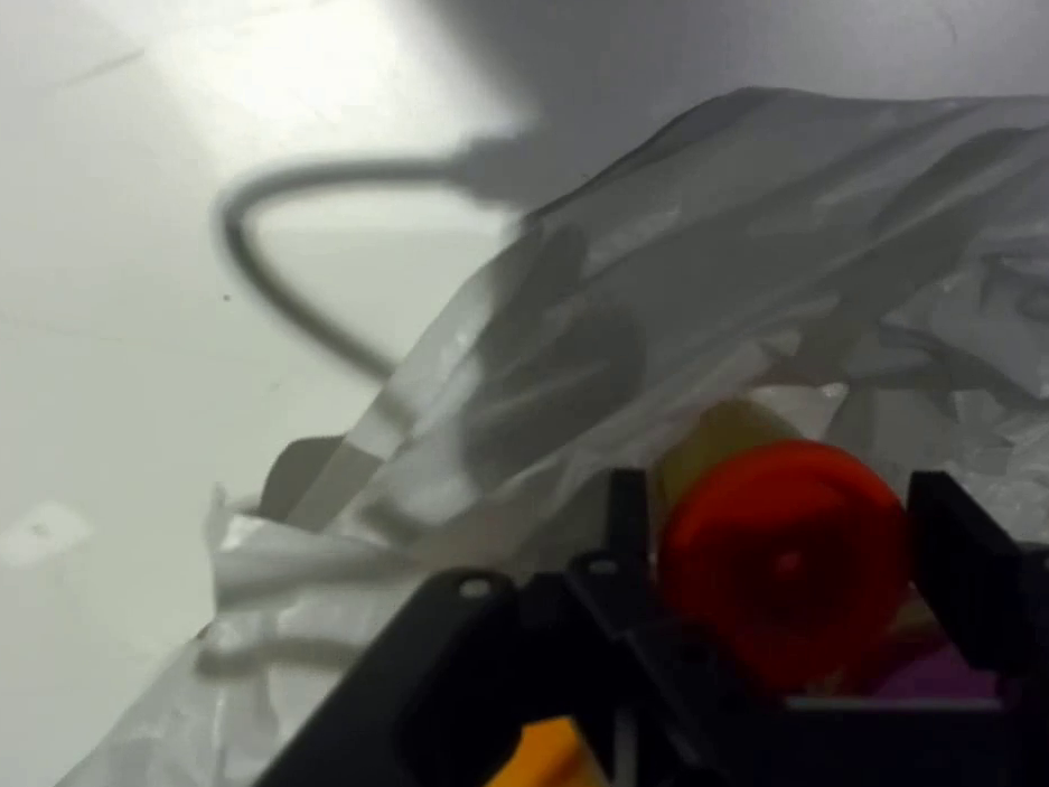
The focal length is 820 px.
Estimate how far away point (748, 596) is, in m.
0.165
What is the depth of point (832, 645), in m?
0.165
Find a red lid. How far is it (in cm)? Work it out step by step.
Position in the image: (785, 561)
Edges: (700, 479), (882, 634)
Apparent size = sqrt((882 - 700)^2 + (634 - 479)^2) = 239 px
True size: about 4.9 cm
Distance = focal length * true size / apparent size = 820 * 4.9 / 239 = 16.8 cm
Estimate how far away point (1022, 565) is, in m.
0.125
